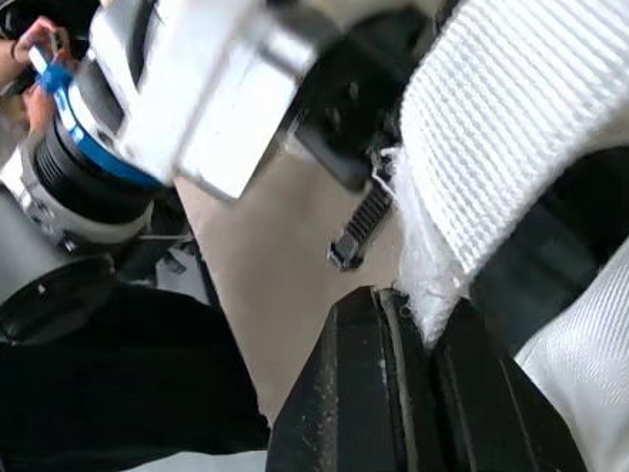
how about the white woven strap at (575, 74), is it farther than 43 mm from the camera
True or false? true
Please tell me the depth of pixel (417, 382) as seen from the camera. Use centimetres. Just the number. 6.4
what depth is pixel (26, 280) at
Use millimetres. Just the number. 259
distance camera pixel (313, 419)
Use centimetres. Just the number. 6.2
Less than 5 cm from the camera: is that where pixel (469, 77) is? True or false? false
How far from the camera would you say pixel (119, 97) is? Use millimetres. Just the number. 207
